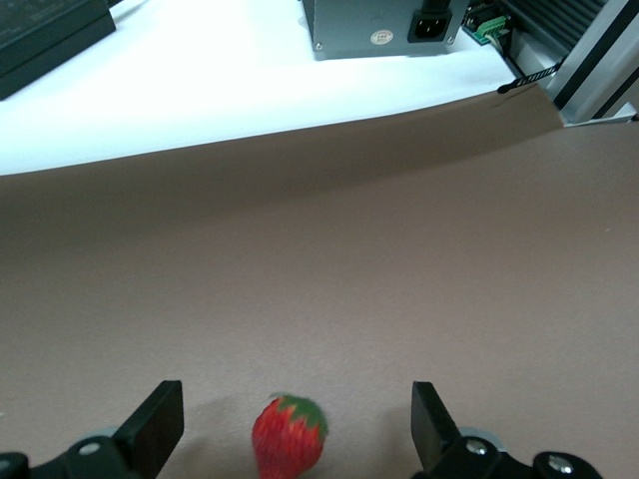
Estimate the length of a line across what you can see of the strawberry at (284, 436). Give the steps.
Real size ~ 3.1 cm
Edges: (253, 436), (324, 436)
Size in pixels = 324 - 253 = 71 px
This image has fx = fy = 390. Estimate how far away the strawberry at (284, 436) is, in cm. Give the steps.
Distance from the camera = focal length * real size / size in pixels = 390 * 3.1 / 71 = 17.0 cm
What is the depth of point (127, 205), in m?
0.226
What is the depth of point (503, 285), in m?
0.217
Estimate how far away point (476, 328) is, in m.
0.204
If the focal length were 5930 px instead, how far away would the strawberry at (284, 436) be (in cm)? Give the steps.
Distance from the camera = focal length * real size / size in pixels = 5930 * 3.1 / 71 = 258.9 cm
